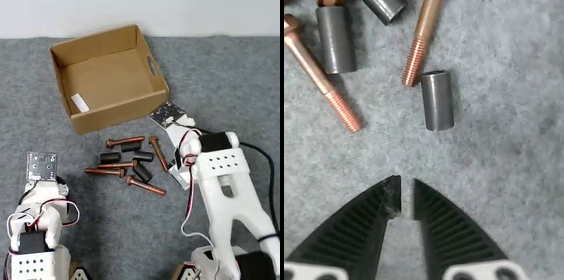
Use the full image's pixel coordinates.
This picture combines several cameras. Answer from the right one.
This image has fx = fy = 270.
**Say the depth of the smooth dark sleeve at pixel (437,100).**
I'd estimate 15.9 centimeters.

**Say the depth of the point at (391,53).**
I'd estimate 16.4 centimeters.

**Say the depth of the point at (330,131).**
I'd estimate 17.6 centimeters.

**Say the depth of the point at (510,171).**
I'd estimate 19.3 centimeters.

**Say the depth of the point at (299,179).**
I'd estimate 18.4 centimeters.

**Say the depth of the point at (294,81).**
I'd estimate 16.4 centimeters.

